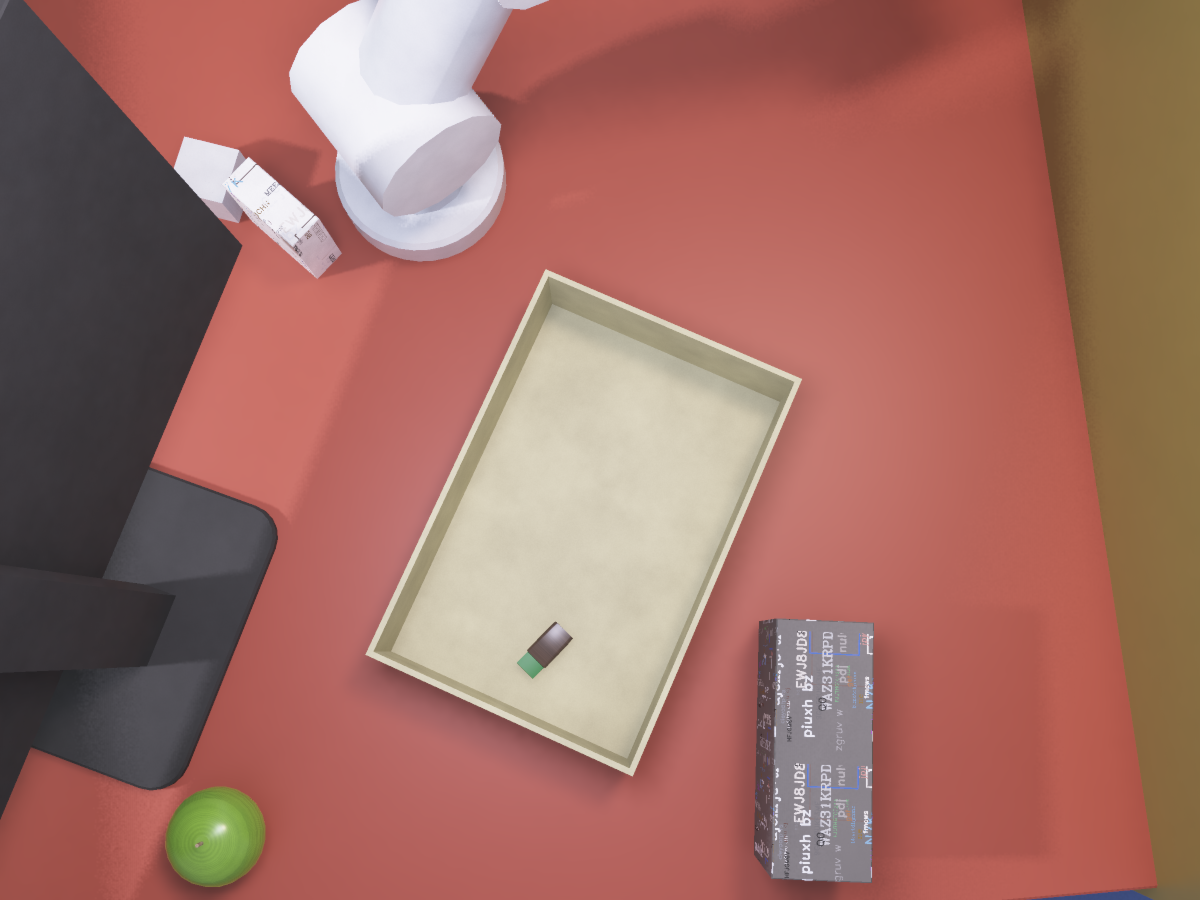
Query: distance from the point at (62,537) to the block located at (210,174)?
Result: Approx. 0.315 meters
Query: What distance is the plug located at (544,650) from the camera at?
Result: Approx. 0.900 meters
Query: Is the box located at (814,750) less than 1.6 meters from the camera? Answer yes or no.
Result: Yes
